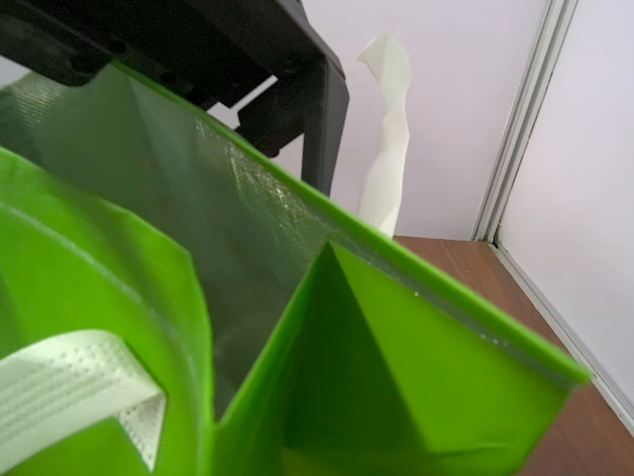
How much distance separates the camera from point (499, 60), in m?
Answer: 0.593 m.
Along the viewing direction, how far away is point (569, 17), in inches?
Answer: 21.5 in.
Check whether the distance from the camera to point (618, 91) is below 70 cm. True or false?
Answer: True.
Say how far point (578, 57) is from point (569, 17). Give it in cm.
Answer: 6.2 cm.
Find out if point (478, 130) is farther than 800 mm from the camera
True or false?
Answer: False.
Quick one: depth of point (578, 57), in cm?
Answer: 52.3 cm.
